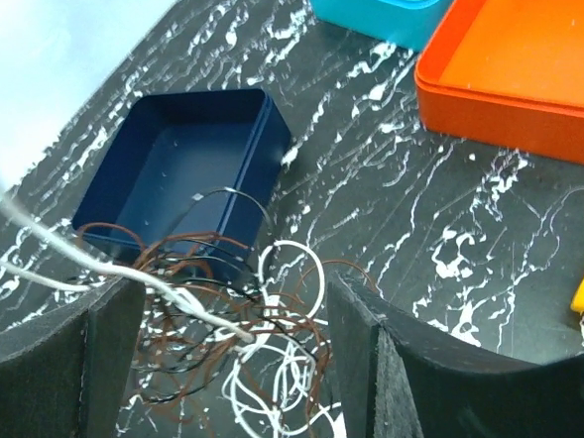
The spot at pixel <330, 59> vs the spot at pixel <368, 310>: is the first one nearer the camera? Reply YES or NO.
NO.

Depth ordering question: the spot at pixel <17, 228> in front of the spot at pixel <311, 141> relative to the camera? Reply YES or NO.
NO.

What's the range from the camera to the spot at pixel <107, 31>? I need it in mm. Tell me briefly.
The depth is 658 millimetres.

